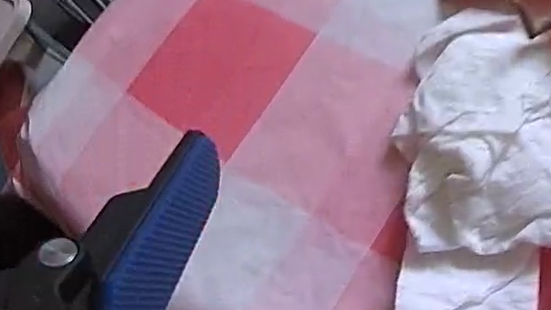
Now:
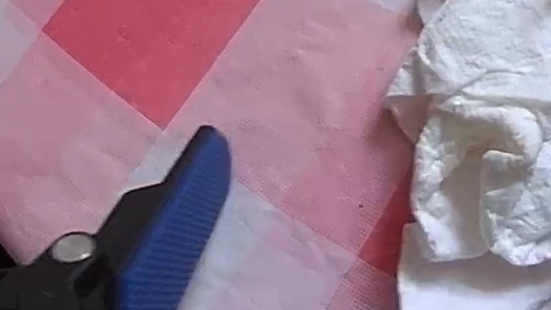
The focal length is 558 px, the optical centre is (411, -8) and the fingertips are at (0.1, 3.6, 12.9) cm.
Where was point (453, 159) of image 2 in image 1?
[435, 180]
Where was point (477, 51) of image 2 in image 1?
[454, 98]
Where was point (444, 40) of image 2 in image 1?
[431, 92]
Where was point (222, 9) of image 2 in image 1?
[267, 70]
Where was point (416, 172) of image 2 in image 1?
[408, 190]
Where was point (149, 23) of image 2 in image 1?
[211, 83]
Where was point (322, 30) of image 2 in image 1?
[343, 83]
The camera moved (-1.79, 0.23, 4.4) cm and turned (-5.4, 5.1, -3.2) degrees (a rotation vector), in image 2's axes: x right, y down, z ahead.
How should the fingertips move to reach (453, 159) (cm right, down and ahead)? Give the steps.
In image 1: (435, 180)
Lens distortion: small
Corrected for the turn = (435, 180) rotated by (5.4, -5.1, 3.2) degrees = (376, 123)
Disparity in x = 376 - 453 = -77 px
Pixels from centre = 376 - 411 = -35 px
Depth = (focal length × move right - pixels from centre × move ahead) / disparity = (558 × (-1.79) - (-35) × 4.4) / (-77) = (-998.82 - (-154)) / (-77) = -844.82 / (-77) = 11.0 cm
Right of the camera = (x - centre x) × depth / focal length = (453 - 411) × 11.0 / 558 = 0.8 cm
Down from the camera = (y - centre y) × depth / focal length = (159 - (-8)) × 11.0 / 558 = 3.3 cm
From the fingertips = (right, down, depth) - fingertips = (0.8, 3.3, 11.0) - (0.1, 3.6, 12.9) = (0.7, -0.3, -1.9) cm
Between the fingers? yes
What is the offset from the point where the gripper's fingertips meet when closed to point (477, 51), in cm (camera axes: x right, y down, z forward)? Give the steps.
In image 1: (454, 98)
Lens distortion: small
Corrected for the turn = (454, 98) rotated by (5.4, -5.1, 3.2) degrees = (400, 45)
Disparity in x = 400 - 477 = -77 px
Pixels from centre = 400 - 411 = -11 px
Depth = (focal length × move right - pixels from centre × move ahead) / disparity = (558 × (-1.79) - (-11) × 4.4) / (-77) = (-998.82 - (-48.4)) / (-77) = -950.42 / (-77) = 12.3 cm
Right of the camera = (x - centre x) × depth / focal length = (477 - 411) × 12.3 / 558 = 1.5 cm
Down from the camera = (y - centre y) × depth / focal length = (51 - (-8)) × 12.3 / 558 = 1.3 cm
From the fingertips = (right, down, depth) - fingertips = (1.5, 1.3, 12.3) - (0.1, 3.6, 12.9) = (1.4, -2.3, -0.6) cm
Between the fingers? no
